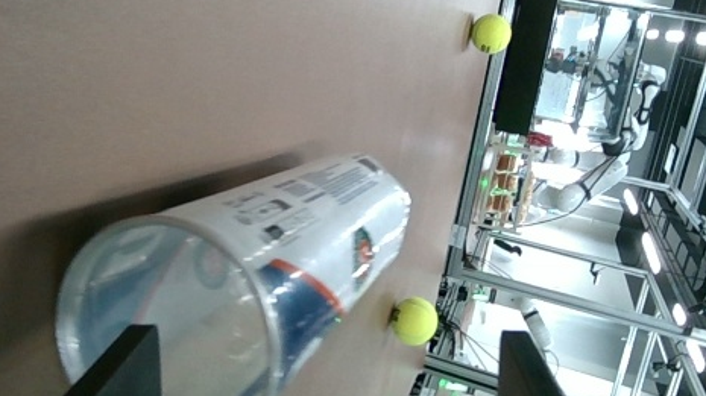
Q1. Move the end effector until it points at the can near 252,242 — how far in each direction, sideways and vertical?
A1. 26mm left; 28mm up

Q2. Forward gap along the tool axis between gripper tips and the can near 252,242?
A2. About 26mm

